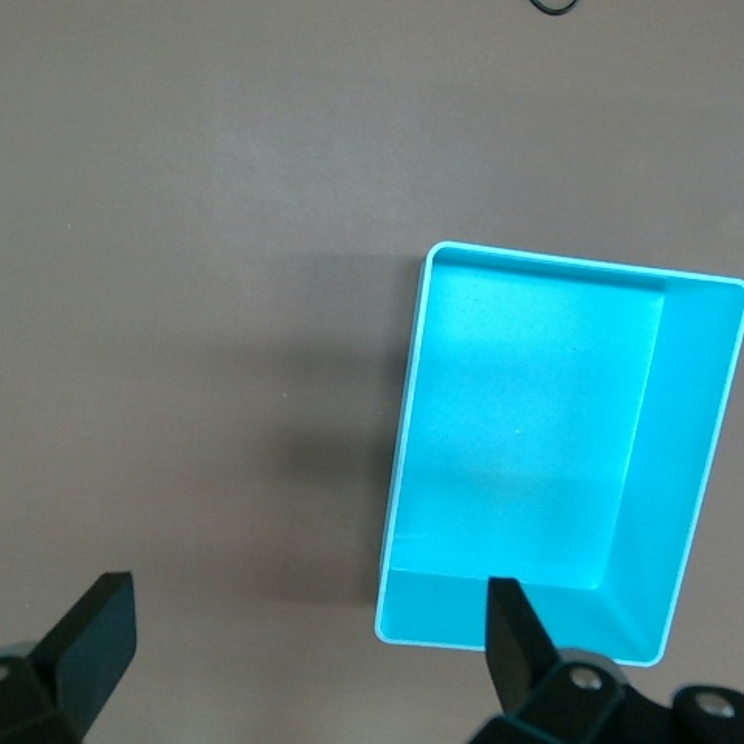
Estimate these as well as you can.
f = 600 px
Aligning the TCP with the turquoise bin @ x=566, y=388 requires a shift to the right.
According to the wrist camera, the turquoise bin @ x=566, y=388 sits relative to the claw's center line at 3mm up.
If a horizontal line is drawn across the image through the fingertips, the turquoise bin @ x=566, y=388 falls above it.
